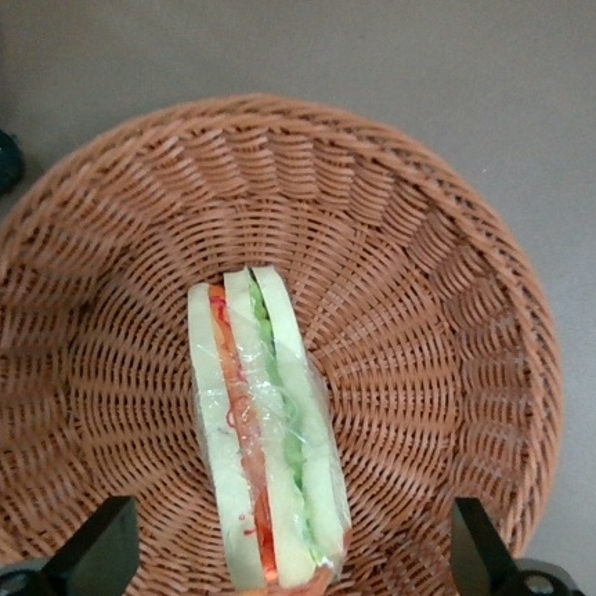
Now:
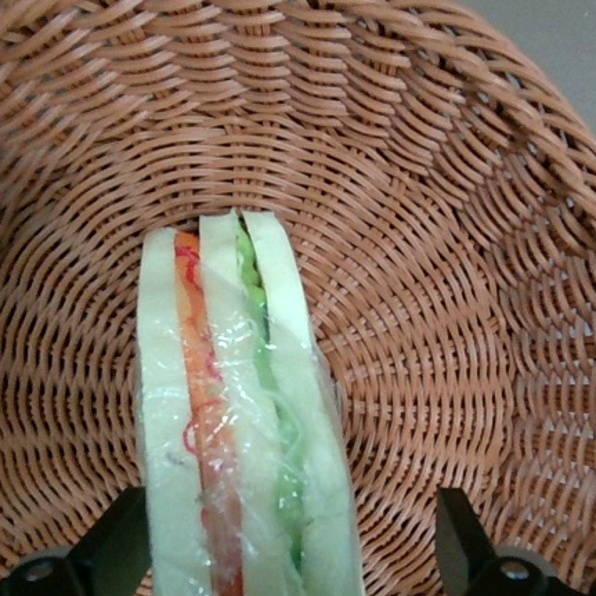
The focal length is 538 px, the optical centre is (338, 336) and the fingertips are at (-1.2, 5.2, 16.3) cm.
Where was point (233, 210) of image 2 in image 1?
[245, 267]
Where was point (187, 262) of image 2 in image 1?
[218, 306]
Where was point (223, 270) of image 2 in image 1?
[242, 310]
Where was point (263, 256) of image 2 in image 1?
[268, 298]
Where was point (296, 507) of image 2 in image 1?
[297, 454]
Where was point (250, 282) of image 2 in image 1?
[261, 316]
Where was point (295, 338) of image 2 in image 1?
[292, 351]
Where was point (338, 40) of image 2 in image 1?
[305, 150]
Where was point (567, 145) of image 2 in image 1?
[466, 206]
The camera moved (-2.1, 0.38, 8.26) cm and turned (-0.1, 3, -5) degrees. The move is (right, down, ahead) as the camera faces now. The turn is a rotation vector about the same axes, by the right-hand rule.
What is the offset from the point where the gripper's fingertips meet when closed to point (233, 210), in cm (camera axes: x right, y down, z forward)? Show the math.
Same point in image 1: (245, 267)
Lens distortion: small
Corrected for the turn = (245, 267) rotated by (0.1, -3, 5) degrees = (222, 256)
Disparity in y = 256 - 210 = 46 px
Pixels from centre = 256 - 336 = -80 px
Depth = (focal length * move down - pixels from centre * move ahead) / disparity = (538 * 0.38 - (-80) * 8.26) / 46 = (204.44 - (-660.8)) / 46 = 865.24 / 46 = 18.8 cm
Right of the camera = (x - centre x) * depth / focal length = (233 - 338) * 18.8 / 538 = -3.7 cm
Down from the camera = (y - centre y) * depth / focal length = (210 - 336) * 18.8 / 538 = -4.4 cm
From the fingertips = (right, down, depth) - fingertips = (-3.7, -4.4, 18.8) - (-1.2, 5.2, 16.3) = (-2.5, -9.6, 2.5) cm
Would the fingertips close on that exact spot? no
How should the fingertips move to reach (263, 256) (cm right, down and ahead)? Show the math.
Same point in image 1: (268, 298)
Lens distortion: small
Corrected for the turn = (268, 298) rotated by (0.1, -3, 5) degrees = (243, 290)
Disparity in y = 290 - 256 = 34 px
Pixels from centre = 290 - 336 = -46 px
Depth = (focal length * move down - pixels from centre * move ahead) / disparity = (538 * 0.38 - (-46) * 8.26) / 34 = (204.44 - (-379.96)) / 34 = 584.4 / 34 = 17.2 cm
Right of the camera = (x - centre x) * depth / focal length = (263 - 338) * 17.2 / 538 = -2.4 cm
Down from the camera = (y - centre y) * depth / focal length = (256 - 336) * 17.2 / 538 = -2.6 cm
From the fingertips = (right, down, depth) - fingertips = (-2.4, -2.6, 17.2) - (-1.2, 5.2, 16.3) = (-1.2, -7.8, 0.9) cm
Would the fingertips close on that exact spot? no
